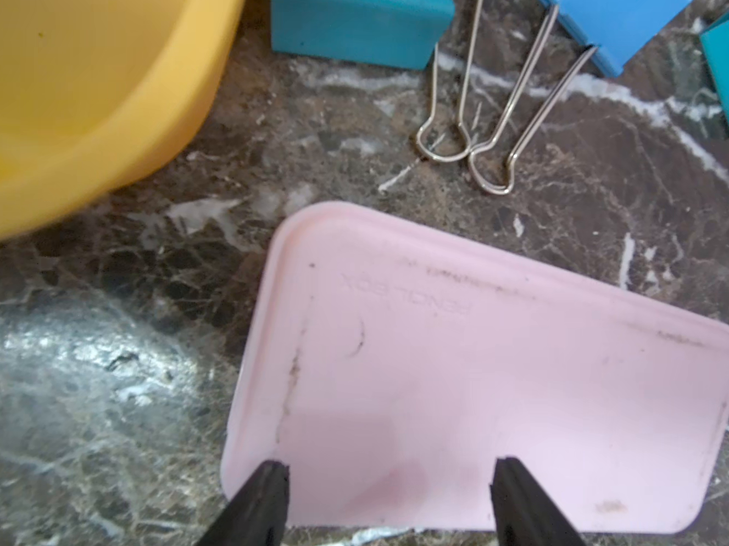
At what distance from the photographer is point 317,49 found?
0.114 meters

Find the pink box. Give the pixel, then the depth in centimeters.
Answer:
(489, 387), 11.7 centimeters

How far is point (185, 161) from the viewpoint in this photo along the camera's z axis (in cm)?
11.5

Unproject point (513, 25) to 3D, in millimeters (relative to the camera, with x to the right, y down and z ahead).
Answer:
(56, -86, 134)

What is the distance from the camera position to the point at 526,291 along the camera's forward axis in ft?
0.382

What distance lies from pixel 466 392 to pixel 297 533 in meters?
0.085

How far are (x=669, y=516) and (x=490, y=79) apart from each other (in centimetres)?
18.3

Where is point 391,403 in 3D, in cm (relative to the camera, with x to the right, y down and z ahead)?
(0.8, 3.6, 11.0)

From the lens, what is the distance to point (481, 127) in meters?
0.137

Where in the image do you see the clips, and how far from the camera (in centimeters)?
[357, 22], 10.5 centimeters

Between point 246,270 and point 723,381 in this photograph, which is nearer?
point 246,270

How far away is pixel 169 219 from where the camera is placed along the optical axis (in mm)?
116

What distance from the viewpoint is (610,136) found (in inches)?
5.94

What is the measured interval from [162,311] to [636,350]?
6.48 inches

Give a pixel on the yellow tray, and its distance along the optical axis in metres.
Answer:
(33,209), 0.052 metres

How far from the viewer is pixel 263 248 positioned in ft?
0.407

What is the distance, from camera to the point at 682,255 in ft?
0.561

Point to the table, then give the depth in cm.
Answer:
[33,368], 11.3 cm

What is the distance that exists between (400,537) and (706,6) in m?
0.252

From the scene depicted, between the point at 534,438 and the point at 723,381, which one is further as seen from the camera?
the point at 723,381

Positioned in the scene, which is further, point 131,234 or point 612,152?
point 612,152
